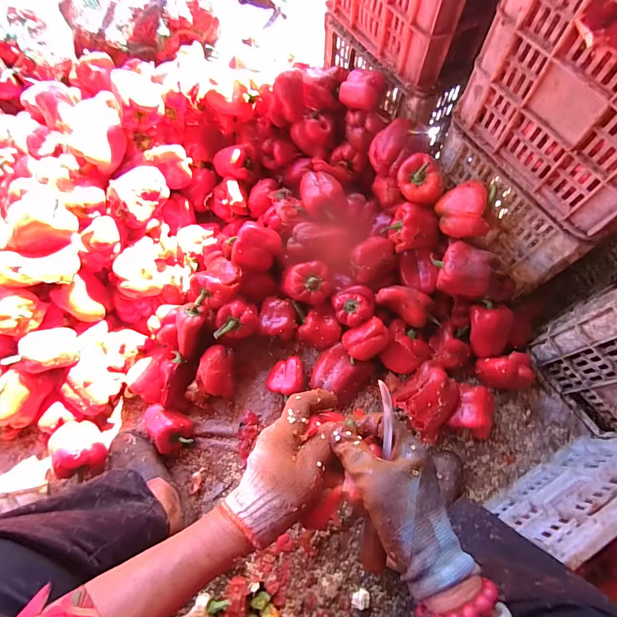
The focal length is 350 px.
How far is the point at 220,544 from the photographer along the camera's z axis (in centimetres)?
29.2

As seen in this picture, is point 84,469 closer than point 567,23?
No

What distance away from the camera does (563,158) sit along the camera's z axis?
0.532 m

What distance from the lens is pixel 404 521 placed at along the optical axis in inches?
10.90

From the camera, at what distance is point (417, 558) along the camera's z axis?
27.0 centimetres

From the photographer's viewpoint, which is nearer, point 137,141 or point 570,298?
point 137,141

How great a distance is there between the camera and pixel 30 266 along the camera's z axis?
632mm

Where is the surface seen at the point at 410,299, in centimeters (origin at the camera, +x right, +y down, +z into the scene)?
(20.5, -1.7, 70.8)

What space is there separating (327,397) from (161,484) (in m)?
0.458

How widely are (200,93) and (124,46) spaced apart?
488mm

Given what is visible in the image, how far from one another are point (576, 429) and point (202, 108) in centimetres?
106.3

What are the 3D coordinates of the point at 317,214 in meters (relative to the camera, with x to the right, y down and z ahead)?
(0.020, -0.203, 0.763)

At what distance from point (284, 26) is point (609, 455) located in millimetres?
1471

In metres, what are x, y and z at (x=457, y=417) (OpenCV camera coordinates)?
(0.287, 0.210, 0.681)

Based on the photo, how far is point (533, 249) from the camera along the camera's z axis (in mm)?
672

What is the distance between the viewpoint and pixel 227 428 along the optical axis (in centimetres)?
75.3

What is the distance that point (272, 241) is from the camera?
724 millimetres

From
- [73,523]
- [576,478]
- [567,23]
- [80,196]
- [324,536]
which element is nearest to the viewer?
[73,523]

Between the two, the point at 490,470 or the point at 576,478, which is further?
the point at 490,470

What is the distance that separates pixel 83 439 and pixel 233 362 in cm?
33.6

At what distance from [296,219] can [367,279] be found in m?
0.209

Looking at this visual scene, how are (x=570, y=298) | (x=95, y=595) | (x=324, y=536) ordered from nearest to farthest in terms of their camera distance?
(x=95, y=595) → (x=324, y=536) → (x=570, y=298)

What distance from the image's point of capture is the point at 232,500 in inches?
12.56
